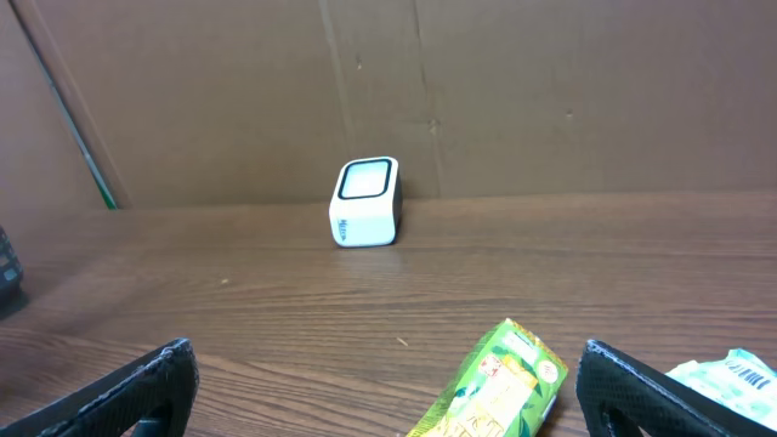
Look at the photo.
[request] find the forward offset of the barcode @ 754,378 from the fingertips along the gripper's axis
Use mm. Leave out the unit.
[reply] 111
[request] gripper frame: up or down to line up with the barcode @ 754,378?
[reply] down
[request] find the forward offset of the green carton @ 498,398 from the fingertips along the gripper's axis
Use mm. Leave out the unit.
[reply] 105
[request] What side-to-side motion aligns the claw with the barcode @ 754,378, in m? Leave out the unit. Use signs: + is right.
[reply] +0.231
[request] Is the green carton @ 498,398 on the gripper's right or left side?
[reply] right
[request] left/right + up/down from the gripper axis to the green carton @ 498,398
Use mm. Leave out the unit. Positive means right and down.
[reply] (+70, +135)
